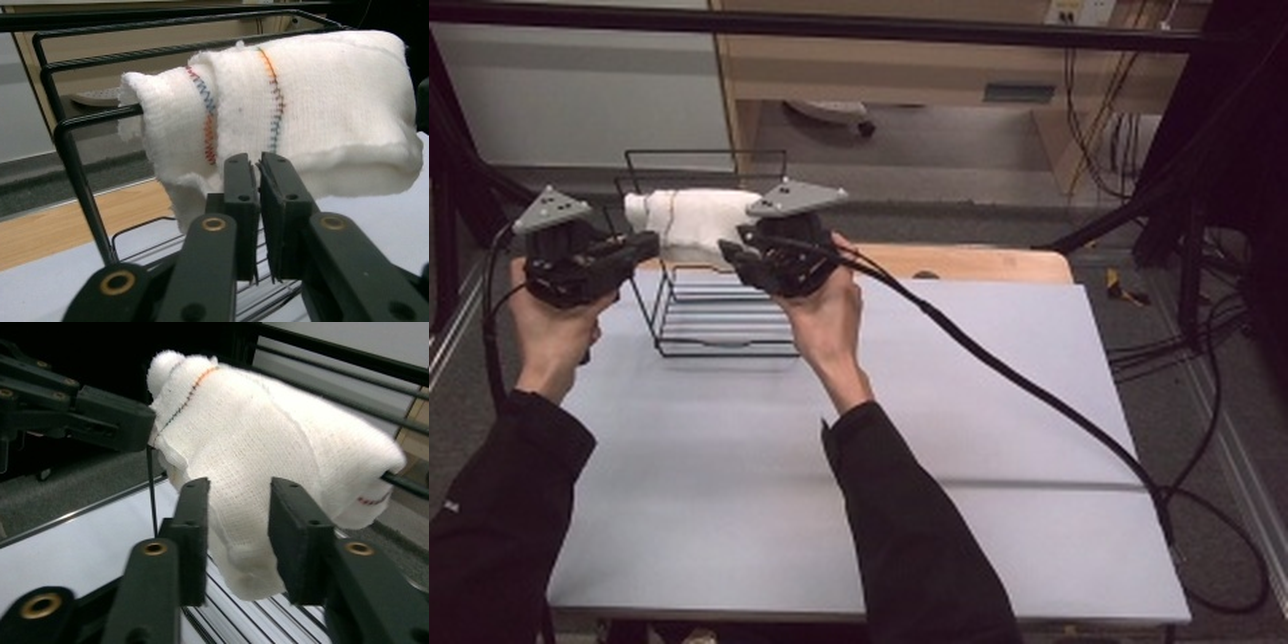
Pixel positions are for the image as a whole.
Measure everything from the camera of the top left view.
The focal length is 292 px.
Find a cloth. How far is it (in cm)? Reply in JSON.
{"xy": [315, 101], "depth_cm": 13.5}
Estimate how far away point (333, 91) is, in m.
0.137
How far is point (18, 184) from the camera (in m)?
1.241
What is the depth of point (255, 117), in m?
0.119
